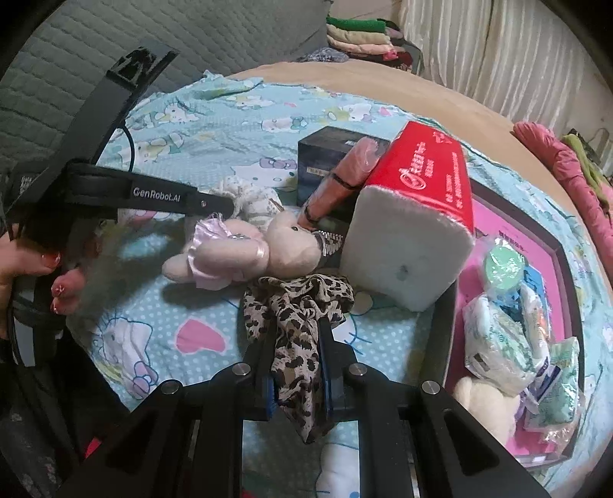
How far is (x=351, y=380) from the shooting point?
0.235ft

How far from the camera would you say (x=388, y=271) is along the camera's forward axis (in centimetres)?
15.3

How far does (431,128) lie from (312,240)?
0.199 meters

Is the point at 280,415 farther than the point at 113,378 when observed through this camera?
No

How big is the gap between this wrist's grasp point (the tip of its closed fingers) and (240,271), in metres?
0.049

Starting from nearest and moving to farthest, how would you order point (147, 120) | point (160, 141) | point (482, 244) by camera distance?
point (482, 244) < point (160, 141) < point (147, 120)

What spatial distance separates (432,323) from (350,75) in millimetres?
945

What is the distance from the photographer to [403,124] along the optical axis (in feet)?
1.331

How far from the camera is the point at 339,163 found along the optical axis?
15.7 cm

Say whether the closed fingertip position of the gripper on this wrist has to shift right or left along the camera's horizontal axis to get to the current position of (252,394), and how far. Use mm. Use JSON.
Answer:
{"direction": "left", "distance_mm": 18}

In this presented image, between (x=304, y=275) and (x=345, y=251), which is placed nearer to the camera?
(x=304, y=275)

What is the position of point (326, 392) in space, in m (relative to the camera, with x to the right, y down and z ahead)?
(0.008, 0.043, 0.071)

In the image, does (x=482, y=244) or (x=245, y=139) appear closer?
(x=482, y=244)

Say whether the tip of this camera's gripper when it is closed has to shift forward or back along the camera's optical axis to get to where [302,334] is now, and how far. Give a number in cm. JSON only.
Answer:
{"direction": "back", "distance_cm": 3.7}

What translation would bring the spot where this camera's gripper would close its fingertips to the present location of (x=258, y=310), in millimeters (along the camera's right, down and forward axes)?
(-26, -9, 3)

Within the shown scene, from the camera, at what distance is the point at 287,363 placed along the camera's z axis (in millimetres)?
81

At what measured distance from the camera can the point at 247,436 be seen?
11.5cm

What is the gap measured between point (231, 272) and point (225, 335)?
0.047 metres

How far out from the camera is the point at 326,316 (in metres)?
0.118

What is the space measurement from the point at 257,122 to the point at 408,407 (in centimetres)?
43.2

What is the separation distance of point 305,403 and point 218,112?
50.9 centimetres

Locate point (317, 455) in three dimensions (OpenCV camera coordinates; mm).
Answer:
(9, 115, 106)

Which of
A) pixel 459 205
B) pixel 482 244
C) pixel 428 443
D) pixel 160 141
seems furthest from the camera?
pixel 160 141

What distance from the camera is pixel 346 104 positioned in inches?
17.39

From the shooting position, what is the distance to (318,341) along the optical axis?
9.6 centimetres

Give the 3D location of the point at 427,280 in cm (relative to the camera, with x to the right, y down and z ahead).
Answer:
(8.3, 1.2, 14.0)

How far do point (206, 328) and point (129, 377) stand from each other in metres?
0.086
